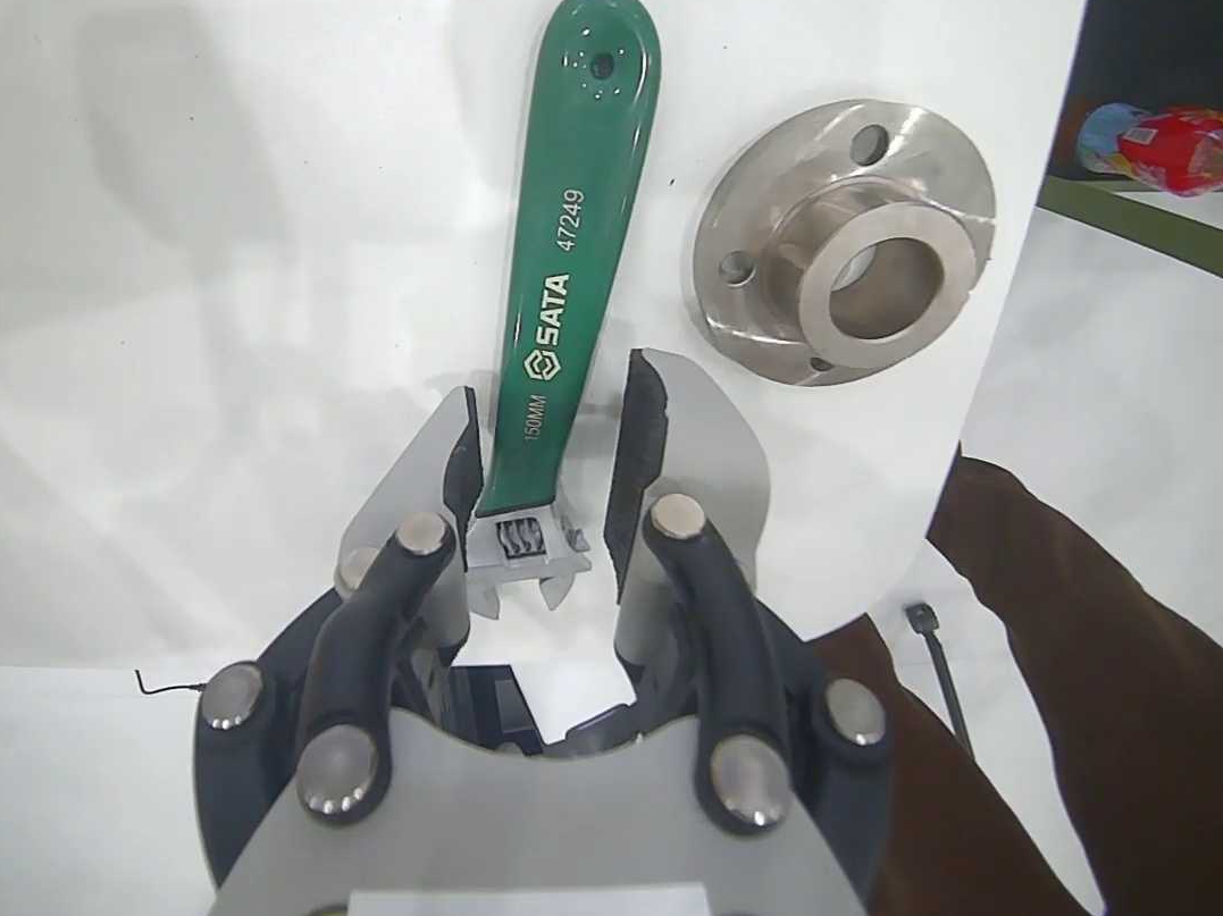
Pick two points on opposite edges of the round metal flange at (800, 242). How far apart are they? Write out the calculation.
Actual size ≈ 5.6 cm
Endpoints: (696, 242), (990, 242)
Size in the image = 990 - 696 = 294 px
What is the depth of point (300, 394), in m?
0.14
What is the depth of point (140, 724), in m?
1.34
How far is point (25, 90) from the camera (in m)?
0.10
